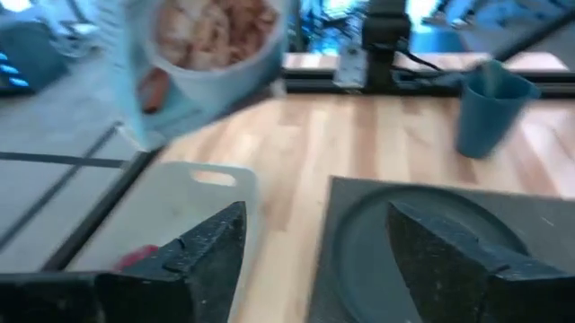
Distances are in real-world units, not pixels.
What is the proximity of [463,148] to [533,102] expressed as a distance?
0.693ft

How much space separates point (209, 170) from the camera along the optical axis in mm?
354

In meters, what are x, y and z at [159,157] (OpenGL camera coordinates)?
(-0.222, 0.012, -0.491)

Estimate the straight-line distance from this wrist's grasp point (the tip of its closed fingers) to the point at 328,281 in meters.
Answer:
0.232

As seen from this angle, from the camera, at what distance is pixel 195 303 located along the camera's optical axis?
0.208 ft

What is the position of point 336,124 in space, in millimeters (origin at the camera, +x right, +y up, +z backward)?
(81, 71, -515)

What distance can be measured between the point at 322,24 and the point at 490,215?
2.691m

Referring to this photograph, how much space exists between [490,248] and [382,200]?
11.65 inches

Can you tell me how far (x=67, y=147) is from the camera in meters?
2.034

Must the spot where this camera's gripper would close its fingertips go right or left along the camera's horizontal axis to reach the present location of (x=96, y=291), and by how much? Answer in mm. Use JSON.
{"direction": "left", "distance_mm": 34}

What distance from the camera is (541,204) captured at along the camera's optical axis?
35.6 centimetres

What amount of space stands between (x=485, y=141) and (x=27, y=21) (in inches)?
142.49

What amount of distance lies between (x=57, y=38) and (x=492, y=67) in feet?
13.347

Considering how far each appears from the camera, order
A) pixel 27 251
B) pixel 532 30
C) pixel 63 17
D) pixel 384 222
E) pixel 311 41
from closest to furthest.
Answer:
pixel 384 222, pixel 532 30, pixel 27 251, pixel 311 41, pixel 63 17

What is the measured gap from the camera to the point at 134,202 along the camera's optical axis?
333mm

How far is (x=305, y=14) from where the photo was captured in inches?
92.32

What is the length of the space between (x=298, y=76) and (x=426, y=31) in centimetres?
286.9

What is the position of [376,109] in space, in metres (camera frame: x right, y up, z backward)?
(0.160, 0.102, -0.537)

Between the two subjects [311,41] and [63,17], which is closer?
[311,41]

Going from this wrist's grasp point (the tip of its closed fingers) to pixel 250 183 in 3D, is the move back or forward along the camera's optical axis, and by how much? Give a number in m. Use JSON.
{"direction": "forward", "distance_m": 0.233}

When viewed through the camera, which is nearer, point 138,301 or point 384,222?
point 138,301

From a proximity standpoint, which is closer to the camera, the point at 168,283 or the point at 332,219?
the point at 168,283

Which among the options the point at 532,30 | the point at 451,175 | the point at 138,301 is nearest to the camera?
the point at 138,301

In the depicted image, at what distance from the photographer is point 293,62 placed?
0.691 metres

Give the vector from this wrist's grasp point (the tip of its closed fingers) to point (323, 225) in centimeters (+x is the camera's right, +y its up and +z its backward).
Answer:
(3.2, -5.8, -25.5)

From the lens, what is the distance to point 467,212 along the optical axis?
335 mm

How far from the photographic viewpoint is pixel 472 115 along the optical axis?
14.98 inches
